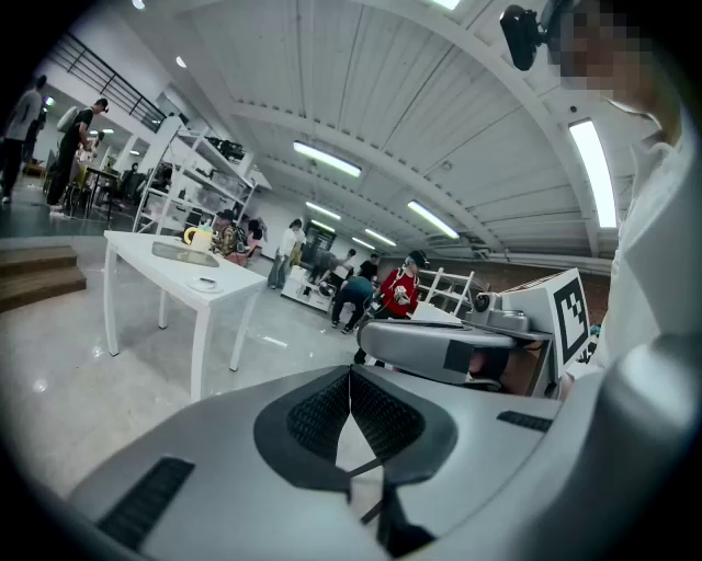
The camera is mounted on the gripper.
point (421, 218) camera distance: 362.3cm
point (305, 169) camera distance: 351.9cm
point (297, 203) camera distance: 509.8cm
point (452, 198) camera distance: 233.9cm
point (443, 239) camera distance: 374.9cm
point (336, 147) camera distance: 237.2cm
